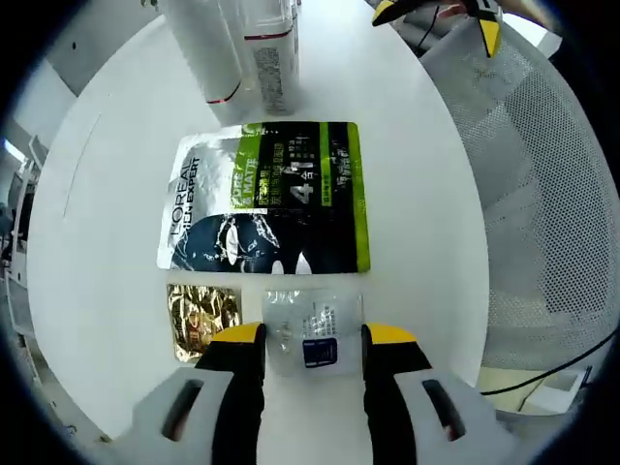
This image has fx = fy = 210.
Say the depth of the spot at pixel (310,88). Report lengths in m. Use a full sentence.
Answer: From where the picture was taken, the spot at pixel (310,88) is about 0.167 m away.
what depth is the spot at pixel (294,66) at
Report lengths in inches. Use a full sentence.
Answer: The distance from the camera to the spot at pixel (294,66) is 4.5 in.
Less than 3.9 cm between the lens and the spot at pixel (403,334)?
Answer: no
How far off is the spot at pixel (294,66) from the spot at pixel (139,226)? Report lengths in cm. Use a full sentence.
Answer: The estimated distance from the spot at pixel (294,66) to the spot at pixel (139,226) is 18.6 cm.
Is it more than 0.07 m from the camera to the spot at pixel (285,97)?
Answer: yes
